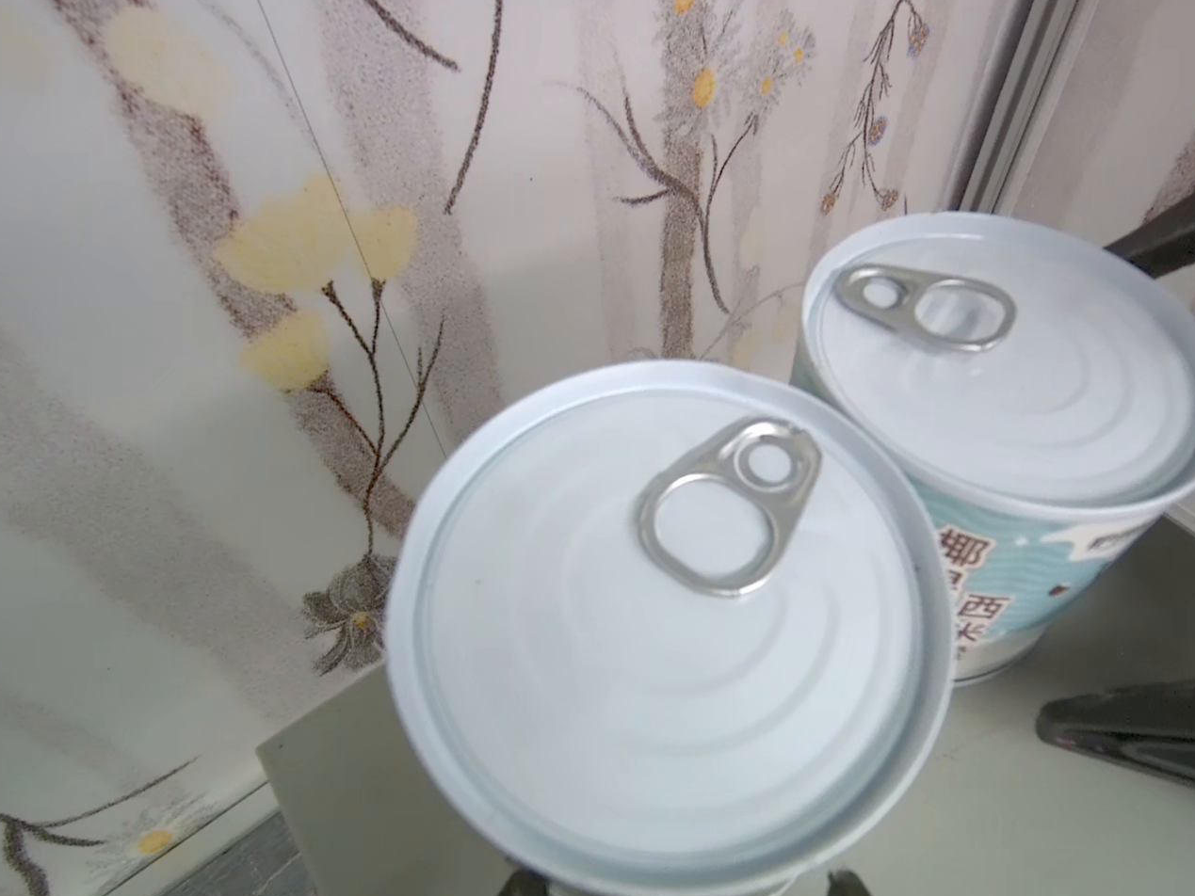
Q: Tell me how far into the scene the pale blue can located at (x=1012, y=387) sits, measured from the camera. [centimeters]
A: 11.1
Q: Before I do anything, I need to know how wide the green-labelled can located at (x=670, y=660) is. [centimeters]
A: 7.4
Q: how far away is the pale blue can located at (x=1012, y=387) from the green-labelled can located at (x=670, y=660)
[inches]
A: 3.0
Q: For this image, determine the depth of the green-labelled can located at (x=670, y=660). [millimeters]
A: 82
